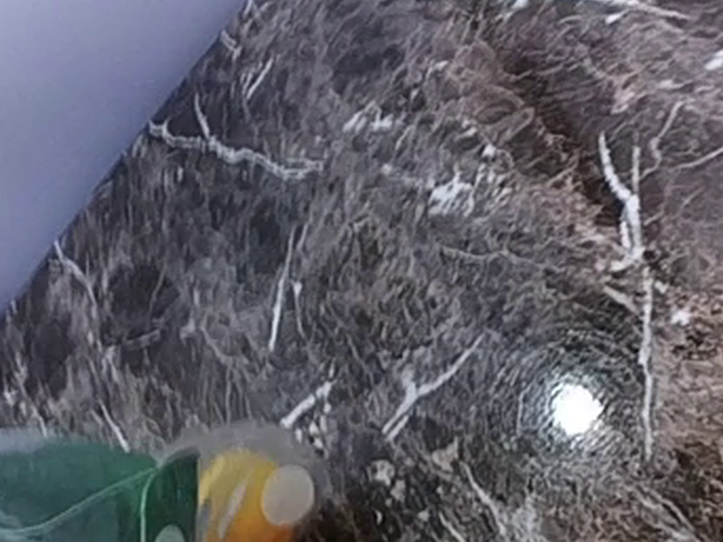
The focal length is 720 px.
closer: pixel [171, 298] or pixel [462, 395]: pixel [462, 395]
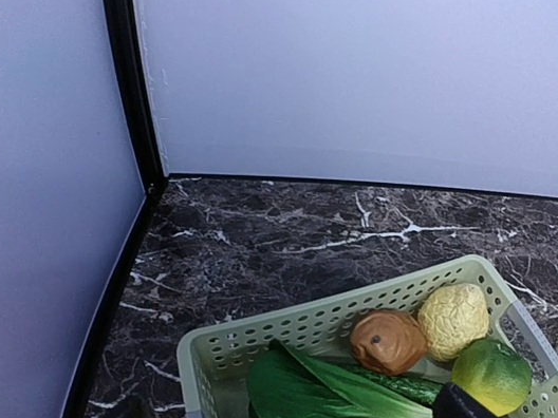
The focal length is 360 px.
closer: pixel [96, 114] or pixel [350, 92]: pixel [96, 114]
